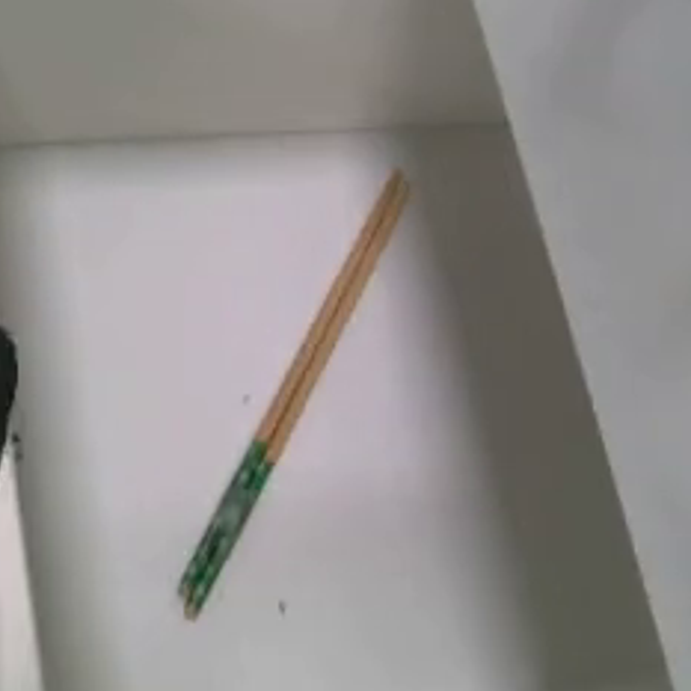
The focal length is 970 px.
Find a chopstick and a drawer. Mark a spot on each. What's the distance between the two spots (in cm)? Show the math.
Chopstick: at (348, 283), depth ≈ 47.1 cm
Drawer: at (191, 57), depth ≈ 41.3 cm
Offset across the image ≈ 11.4 cm
Depth offset = 47.1 - 41.3 = 5.8 cm
Distance = √(offset across the image² + depth offset²) = √(11.4² + 5.8²) = 12.8 cm
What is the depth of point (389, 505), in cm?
44.8
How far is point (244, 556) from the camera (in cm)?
42.7
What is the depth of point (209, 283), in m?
0.46
